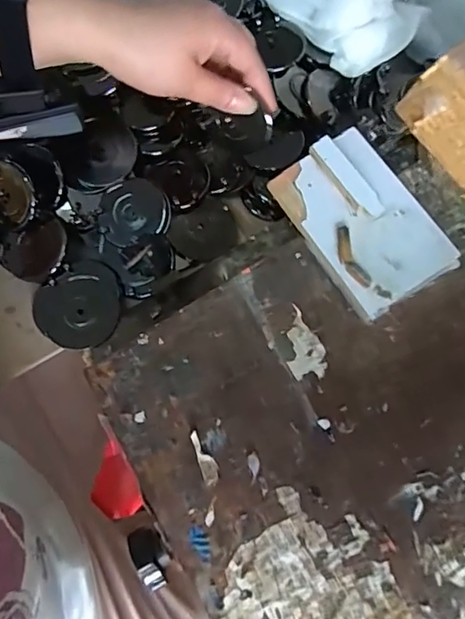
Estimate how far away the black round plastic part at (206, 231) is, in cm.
41.9
